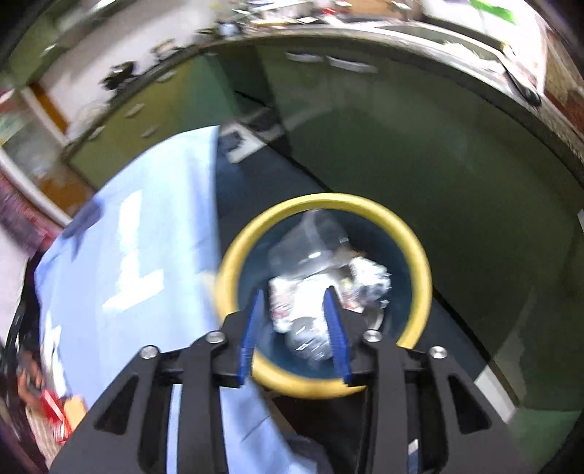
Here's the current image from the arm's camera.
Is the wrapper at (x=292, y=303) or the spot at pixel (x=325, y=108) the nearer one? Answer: The wrapper at (x=292, y=303)
